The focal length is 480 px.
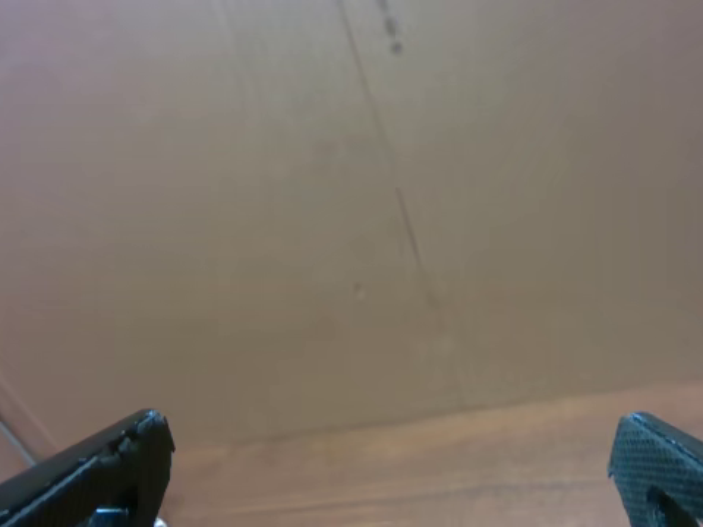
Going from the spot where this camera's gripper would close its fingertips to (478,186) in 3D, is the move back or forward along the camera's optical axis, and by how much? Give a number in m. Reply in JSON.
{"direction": "forward", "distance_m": 0.506}

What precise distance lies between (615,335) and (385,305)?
32.6 cm

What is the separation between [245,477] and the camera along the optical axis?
2.543ft

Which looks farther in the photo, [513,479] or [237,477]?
[237,477]

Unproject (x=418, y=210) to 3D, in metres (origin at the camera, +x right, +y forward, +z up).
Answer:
(0.090, 0.631, 0.071)

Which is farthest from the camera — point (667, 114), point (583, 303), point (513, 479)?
point (583, 303)

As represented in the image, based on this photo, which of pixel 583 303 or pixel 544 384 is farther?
pixel 544 384

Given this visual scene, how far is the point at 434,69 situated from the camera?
56.0cm

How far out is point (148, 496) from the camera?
0.297ft

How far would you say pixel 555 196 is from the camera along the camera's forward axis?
58.3 centimetres

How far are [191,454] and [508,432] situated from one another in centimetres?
58.0

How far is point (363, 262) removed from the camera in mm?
677

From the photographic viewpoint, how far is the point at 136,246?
75.1cm

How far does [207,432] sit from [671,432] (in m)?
0.902

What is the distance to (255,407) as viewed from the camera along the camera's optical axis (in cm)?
82.7

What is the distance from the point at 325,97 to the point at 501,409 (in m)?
0.515

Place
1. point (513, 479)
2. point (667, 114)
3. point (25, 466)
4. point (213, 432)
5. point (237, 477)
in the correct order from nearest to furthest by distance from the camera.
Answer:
point (667, 114) < point (513, 479) < point (237, 477) < point (213, 432) < point (25, 466)

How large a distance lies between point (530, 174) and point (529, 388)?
12.74 inches

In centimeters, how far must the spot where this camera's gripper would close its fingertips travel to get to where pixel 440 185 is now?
54.6

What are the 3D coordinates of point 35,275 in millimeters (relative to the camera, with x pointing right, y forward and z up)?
(-513, 817, -20)

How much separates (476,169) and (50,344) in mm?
785

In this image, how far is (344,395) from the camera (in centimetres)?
77.6

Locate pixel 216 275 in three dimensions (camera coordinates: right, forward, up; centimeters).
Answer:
(-20.3, 74.0, -1.9)

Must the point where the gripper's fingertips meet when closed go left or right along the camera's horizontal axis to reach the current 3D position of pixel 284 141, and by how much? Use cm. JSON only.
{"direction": "left", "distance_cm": 9.4}

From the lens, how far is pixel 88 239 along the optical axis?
764 mm

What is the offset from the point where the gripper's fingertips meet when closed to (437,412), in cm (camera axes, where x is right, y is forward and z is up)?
(13.0, 65.3, -20.2)
